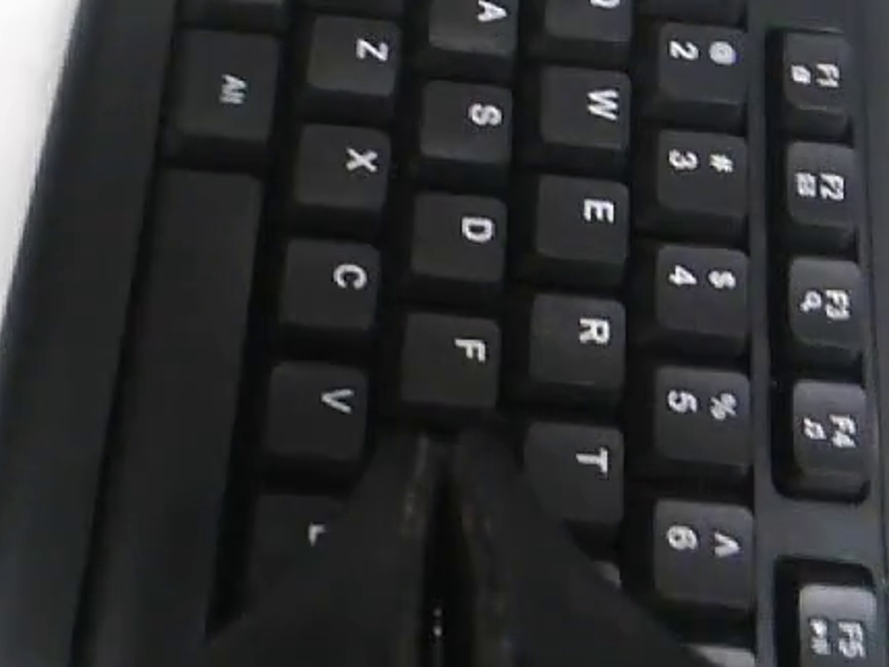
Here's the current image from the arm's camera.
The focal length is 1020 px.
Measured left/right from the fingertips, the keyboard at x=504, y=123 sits 11 millimeters to the right.
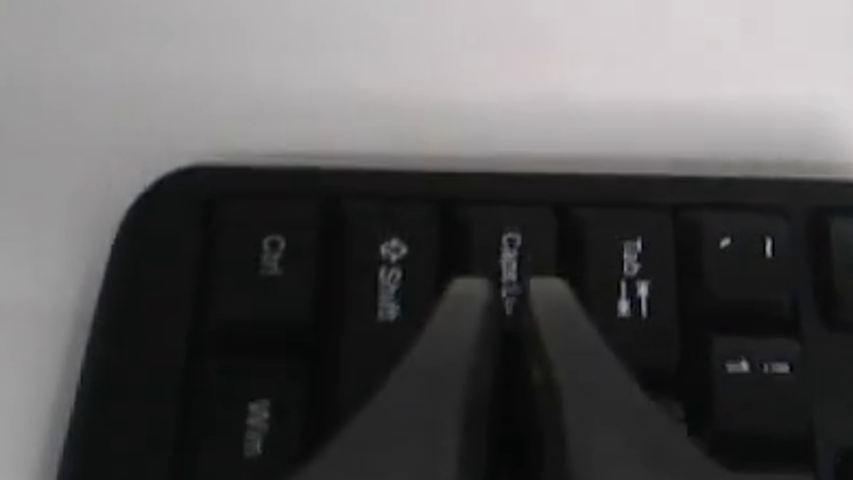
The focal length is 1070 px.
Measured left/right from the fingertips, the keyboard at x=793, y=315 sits 46 millimeters to the right.
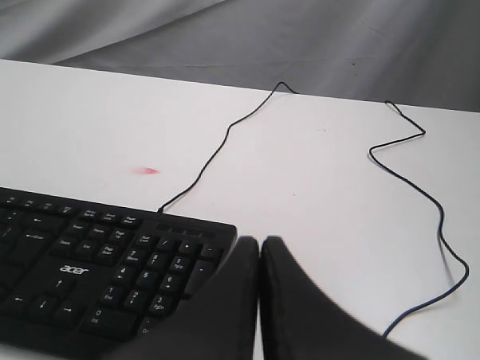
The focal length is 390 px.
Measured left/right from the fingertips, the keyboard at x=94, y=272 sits 118 millimeters to the left.
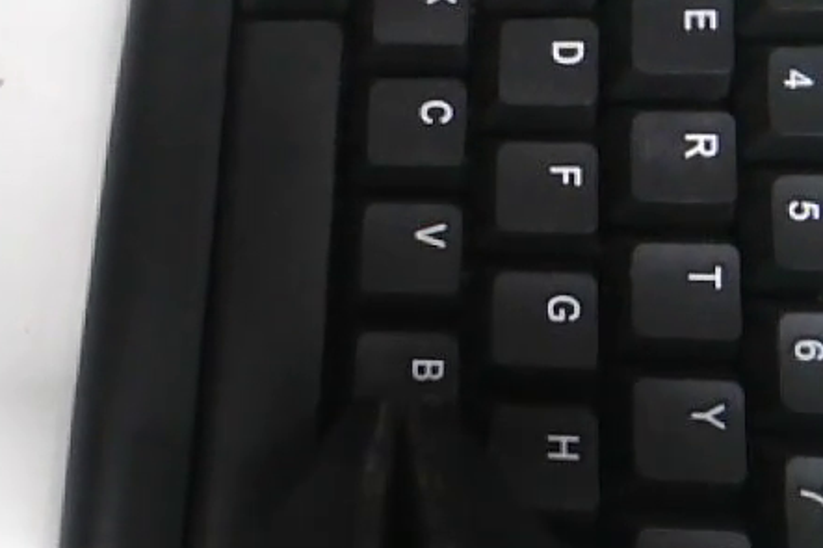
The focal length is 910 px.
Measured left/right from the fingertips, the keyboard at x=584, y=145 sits 27 millimeters to the right.
